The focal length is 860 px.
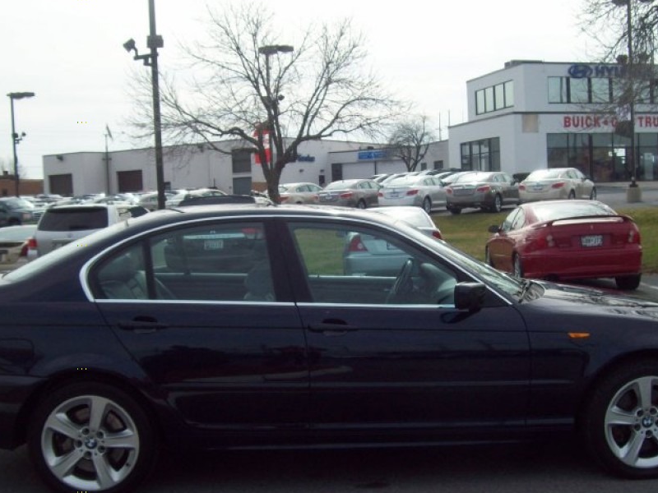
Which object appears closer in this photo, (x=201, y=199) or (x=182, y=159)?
(x=201, y=199)

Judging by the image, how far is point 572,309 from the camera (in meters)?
5.06

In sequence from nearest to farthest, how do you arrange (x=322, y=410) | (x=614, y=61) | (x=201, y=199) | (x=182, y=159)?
(x=322, y=410) → (x=201, y=199) → (x=614, y=61) → (x=182, y=159)

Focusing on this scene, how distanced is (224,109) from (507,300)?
23210 mm

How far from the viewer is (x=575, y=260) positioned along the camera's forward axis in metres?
12.7

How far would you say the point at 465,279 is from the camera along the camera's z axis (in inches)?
199

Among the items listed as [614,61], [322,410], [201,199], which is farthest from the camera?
[614,61]

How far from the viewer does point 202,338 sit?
15.8 feet

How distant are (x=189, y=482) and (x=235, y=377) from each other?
31.6 inches

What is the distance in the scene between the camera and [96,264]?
16.3 ft

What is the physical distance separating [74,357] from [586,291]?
10.8 ft

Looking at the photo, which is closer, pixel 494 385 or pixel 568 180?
pixel 494 385

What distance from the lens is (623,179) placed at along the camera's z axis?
55.6 metres

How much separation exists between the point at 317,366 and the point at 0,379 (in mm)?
1754

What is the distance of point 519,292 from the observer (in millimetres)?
5265

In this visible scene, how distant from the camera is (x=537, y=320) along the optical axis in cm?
495

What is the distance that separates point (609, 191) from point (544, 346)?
41226mm

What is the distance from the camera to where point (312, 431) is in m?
4.85

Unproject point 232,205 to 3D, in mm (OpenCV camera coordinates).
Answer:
(-630, -270, 5640)

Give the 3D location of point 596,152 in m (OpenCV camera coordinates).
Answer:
(17.07, -6.00, 55.14)

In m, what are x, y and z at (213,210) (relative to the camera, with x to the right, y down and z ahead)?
(-0.70, -0.22, 5.22)

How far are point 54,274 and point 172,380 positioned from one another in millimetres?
930

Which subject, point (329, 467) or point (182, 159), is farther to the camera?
point (182, 159)
